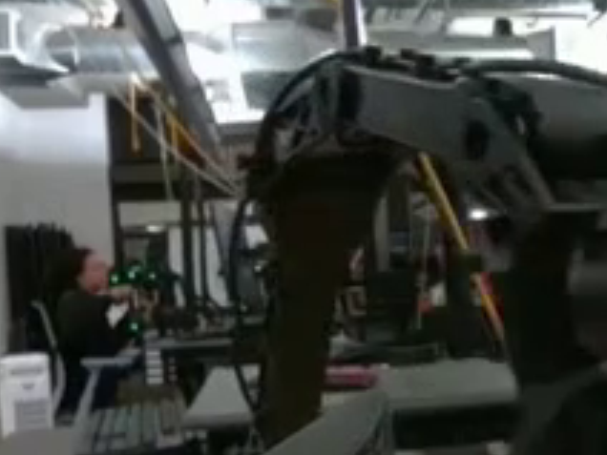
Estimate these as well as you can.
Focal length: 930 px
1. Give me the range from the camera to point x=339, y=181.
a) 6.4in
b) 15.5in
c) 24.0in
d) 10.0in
c)
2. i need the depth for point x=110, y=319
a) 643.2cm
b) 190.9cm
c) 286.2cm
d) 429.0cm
d)
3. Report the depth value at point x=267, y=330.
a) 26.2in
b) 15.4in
a)
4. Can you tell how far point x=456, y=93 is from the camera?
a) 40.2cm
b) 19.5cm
a)
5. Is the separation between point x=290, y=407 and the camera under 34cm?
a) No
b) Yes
a)
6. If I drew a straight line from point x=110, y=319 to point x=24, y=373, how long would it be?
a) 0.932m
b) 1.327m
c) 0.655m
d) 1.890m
a)
